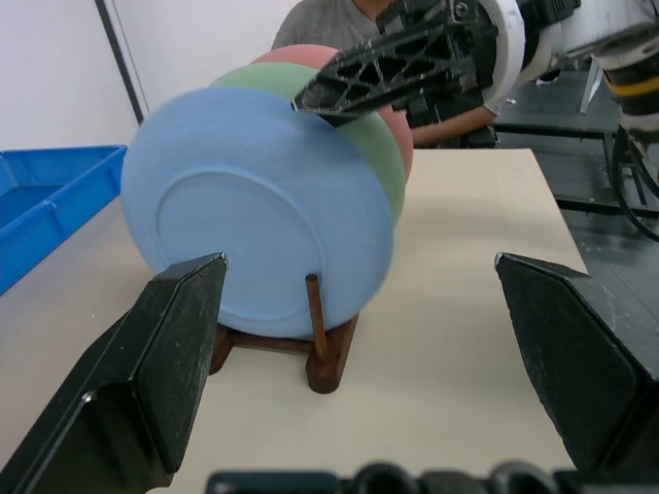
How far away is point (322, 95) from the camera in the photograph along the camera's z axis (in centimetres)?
18.2

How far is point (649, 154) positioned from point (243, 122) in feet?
0.923

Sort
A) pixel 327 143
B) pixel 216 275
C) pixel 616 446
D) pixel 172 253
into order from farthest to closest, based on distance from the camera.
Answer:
pixel 172 253 → pixel 327 143 → pixel 216 275 → pixel 616 446

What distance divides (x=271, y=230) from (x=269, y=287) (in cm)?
4.8

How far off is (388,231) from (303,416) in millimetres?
143

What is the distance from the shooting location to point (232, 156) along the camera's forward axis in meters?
0.221

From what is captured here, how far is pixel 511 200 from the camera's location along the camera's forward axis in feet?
1.643

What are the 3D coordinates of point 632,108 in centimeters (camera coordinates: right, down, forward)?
(20.3, -9.5, 26.8)

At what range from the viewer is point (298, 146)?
0.711 feet

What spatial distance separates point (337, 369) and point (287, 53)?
24.2cm

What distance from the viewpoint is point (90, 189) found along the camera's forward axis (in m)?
0.592

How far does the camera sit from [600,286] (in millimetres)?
74

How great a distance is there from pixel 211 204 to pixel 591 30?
0.745 ft

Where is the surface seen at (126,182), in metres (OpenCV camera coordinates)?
(-0.132, -0.044, 0.262)

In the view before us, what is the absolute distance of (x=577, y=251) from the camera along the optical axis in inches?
15.83

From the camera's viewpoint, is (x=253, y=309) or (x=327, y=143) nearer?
(x=327, y=143)

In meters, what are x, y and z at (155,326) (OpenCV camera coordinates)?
(-0.028, 0.012, 0.065)

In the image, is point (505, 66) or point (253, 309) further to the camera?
point (253, 309)

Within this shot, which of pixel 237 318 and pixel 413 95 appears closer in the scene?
pixel 413 95

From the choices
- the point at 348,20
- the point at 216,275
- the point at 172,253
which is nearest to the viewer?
the point at 216,275

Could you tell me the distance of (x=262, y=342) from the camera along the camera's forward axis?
32.7 cm

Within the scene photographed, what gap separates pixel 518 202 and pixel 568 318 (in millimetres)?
467

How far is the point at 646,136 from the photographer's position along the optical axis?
27.6 cm
